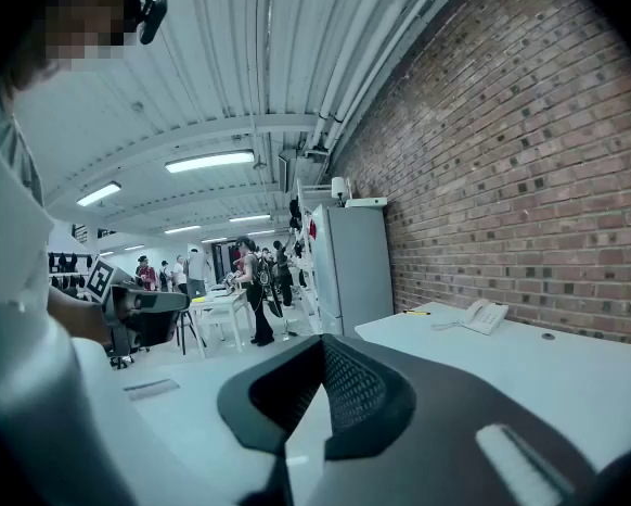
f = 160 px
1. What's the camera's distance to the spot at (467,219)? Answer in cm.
roughly 64.8 cm
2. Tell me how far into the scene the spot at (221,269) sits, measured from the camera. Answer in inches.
roughly 154.7 in
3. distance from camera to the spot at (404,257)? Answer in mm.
roughly 1195 mm
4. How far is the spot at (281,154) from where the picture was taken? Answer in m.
roughly 2.234 m
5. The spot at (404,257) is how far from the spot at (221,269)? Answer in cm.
roughly 417.7 cm
